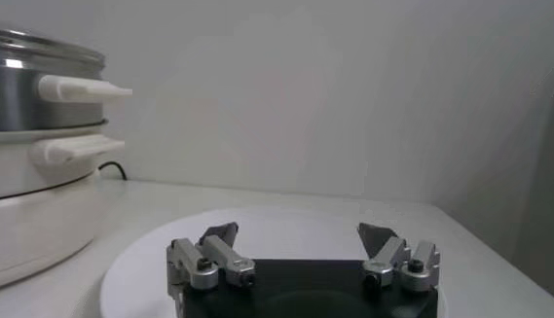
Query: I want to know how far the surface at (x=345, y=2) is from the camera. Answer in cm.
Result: roughly 57.9 cm
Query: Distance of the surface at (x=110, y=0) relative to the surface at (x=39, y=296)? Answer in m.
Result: roughly 0.555 m
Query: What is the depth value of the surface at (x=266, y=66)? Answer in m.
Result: roughly 0.615 m
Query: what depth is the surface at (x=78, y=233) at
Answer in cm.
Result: roughly 35.9 cm
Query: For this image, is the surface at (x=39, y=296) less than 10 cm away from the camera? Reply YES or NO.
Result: NO
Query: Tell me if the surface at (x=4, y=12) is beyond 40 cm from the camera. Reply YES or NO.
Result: YES
